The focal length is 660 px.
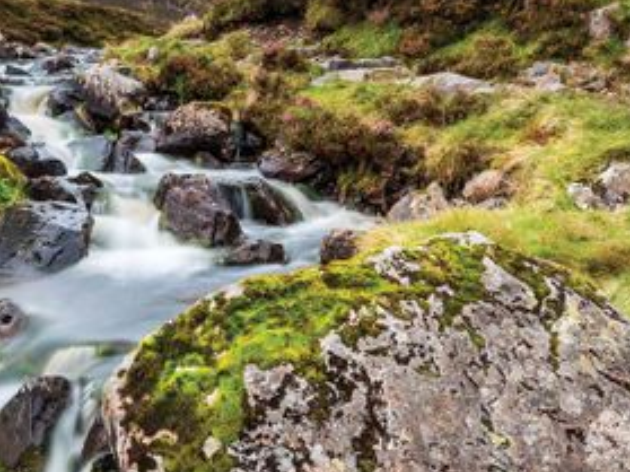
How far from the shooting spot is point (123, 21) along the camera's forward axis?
58779 millimetres

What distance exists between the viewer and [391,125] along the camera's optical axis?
14.5 m

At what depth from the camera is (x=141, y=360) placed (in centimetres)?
496

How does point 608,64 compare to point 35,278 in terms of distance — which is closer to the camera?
point 35,278

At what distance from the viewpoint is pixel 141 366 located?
16.1 ft

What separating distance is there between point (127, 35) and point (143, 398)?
54575 millimetres

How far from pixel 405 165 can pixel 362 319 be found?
9150mm

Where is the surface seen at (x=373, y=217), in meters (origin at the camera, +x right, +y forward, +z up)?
(1.04, 13.51, 0.38)

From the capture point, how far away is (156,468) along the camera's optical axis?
4.27 m

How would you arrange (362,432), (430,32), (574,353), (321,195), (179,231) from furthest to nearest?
(430,32) > (321,195) > (179,231) > (574,353) > (362,432)

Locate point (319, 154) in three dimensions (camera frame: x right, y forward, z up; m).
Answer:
(-0.01, 15.10, 1.86)

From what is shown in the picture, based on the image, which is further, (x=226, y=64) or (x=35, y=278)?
(x=226, y=64)

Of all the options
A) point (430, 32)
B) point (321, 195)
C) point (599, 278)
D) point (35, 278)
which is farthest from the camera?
point (430, 32)

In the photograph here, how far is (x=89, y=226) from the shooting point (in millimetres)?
11403

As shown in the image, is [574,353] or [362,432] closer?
[362,432]

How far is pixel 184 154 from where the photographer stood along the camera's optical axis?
639 inches

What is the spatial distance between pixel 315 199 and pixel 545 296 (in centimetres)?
908

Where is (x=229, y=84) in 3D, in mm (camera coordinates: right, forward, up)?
(-2553, 18647, 4374)

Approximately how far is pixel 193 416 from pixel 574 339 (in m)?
2.86

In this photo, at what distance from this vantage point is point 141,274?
10.7 metres

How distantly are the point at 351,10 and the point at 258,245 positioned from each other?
13504mm

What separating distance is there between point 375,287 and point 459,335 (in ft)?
2.18

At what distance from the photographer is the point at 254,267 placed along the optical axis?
11047mm
